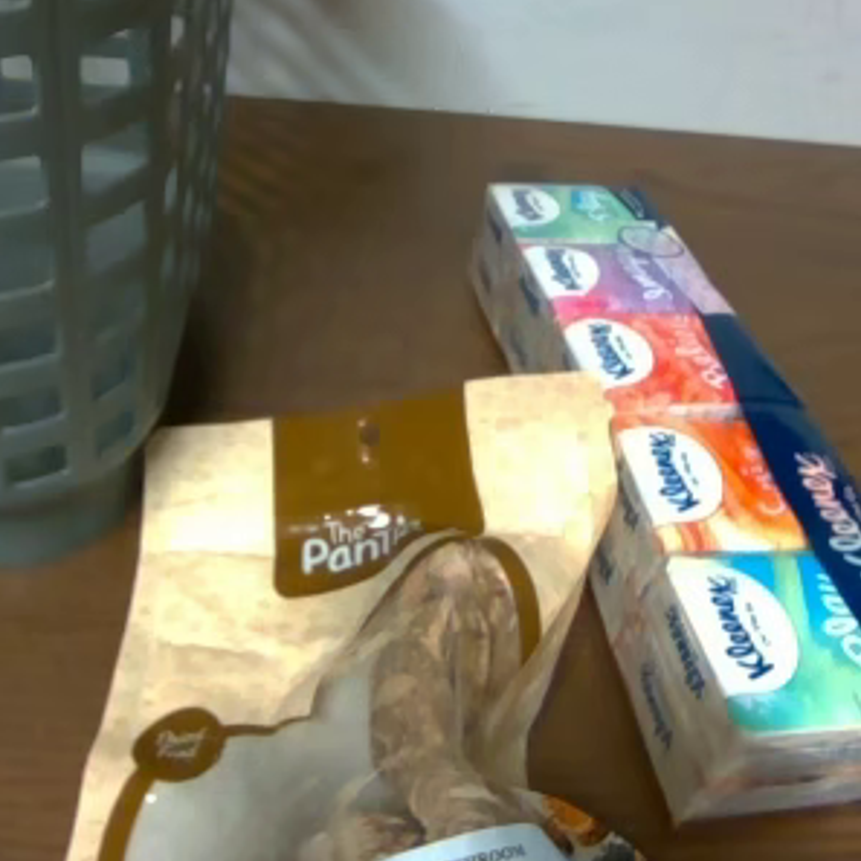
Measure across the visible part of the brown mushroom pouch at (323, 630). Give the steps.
True span ≈ 12.9 cm
Endpoints: (129, 630), (566, 630)
Span in pixels = 566 - 129 = 437 px
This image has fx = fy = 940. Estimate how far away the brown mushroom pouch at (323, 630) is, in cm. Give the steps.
Distance = focal length × true span / span in pixels = 940 × 12.9 / 437 = 27.7 cm
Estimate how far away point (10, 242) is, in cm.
20.7
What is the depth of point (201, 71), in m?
0.285
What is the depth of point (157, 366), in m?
0.284
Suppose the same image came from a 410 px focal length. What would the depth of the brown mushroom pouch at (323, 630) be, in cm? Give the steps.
Distance = focal length × true span / span in pixels = 410 × 12.9 / 437 = 12.1 cm
